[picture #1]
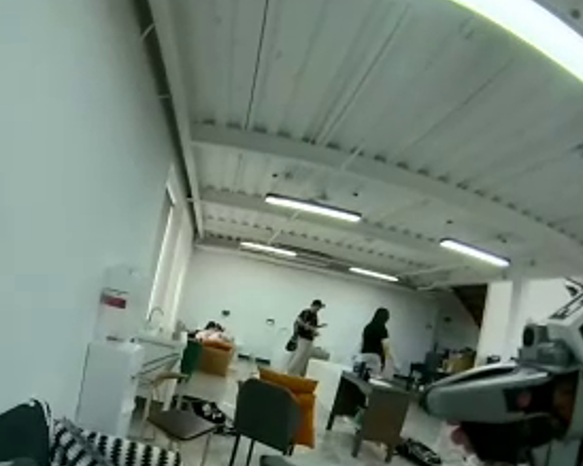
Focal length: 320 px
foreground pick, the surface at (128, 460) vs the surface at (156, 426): the surface at (128, 460)
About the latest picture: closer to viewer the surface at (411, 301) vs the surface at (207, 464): the surface at (207, 464)
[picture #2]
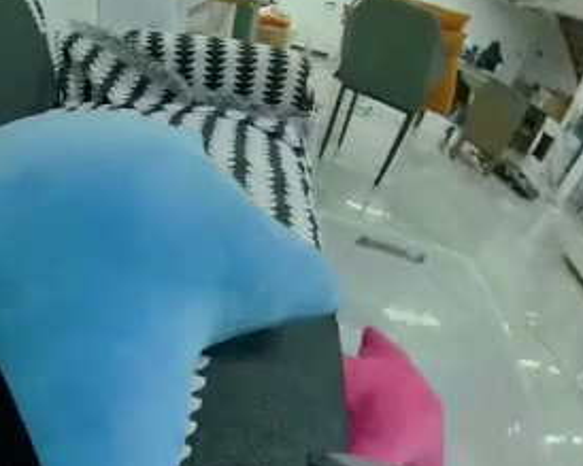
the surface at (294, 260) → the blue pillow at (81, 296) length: 0.14m
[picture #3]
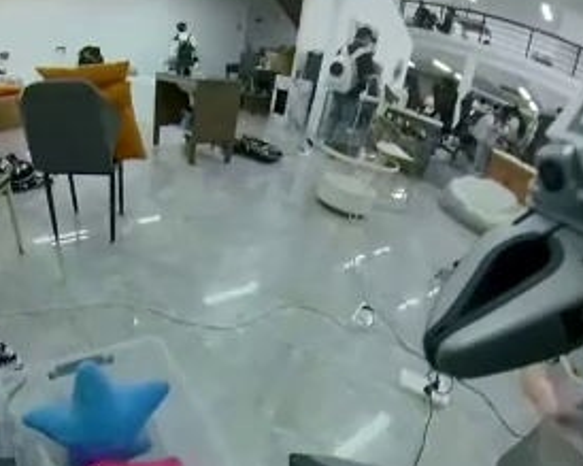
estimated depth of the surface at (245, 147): 3.39m
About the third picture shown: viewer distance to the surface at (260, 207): 2.34m
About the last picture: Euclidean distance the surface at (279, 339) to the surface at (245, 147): 2.53m
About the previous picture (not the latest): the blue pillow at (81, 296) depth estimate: 0.12m
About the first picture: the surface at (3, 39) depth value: 0.59m
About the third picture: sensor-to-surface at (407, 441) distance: 1.04m
